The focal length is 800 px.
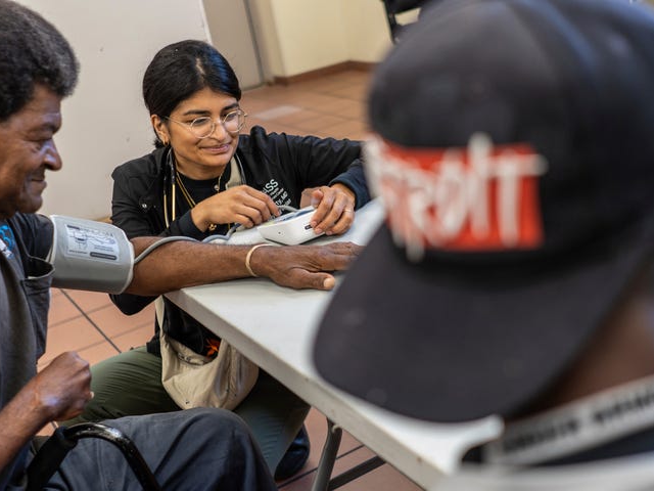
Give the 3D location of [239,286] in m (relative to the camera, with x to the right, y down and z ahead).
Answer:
(-0.16, 0.08, 1.47)

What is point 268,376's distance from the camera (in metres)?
1.69

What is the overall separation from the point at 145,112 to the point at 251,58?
273 cm

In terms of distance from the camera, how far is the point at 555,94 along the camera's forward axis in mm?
420

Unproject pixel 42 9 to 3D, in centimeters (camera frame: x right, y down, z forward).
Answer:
(-136, -112, 380)

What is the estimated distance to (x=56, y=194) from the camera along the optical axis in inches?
162

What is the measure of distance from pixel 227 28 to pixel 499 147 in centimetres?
642

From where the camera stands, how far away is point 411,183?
0.48 m

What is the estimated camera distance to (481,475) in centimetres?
49

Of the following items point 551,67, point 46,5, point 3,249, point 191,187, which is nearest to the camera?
point 551,67

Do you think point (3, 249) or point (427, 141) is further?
point (3, 249)

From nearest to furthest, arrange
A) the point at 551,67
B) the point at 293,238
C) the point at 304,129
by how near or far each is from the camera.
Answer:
1. the point at 551,67
2. the point at 293,238
3. the point at 304,129

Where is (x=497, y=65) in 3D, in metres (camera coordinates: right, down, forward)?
(0.09, -0.10, 0.43)

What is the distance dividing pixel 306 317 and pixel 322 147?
829 mm

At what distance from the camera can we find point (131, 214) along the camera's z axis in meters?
1.86

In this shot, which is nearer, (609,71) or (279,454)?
(609,71)

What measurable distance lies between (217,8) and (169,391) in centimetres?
534

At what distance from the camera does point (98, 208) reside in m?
4.23

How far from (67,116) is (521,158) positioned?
389 centimetres

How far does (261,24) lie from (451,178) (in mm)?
6530

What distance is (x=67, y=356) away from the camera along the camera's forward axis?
4.07ft

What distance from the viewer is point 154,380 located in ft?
5.76
